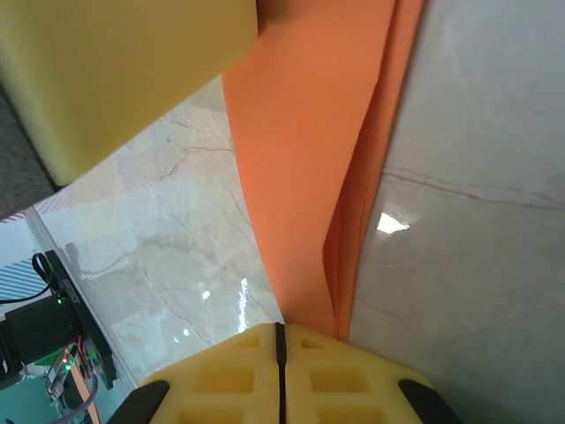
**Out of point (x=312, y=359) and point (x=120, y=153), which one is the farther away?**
Point (x=120, y=153).

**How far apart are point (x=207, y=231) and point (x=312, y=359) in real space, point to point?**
2.2 in.

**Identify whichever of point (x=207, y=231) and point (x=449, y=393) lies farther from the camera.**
Point (x=207, y=231).

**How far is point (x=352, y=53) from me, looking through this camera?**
2.1 in.

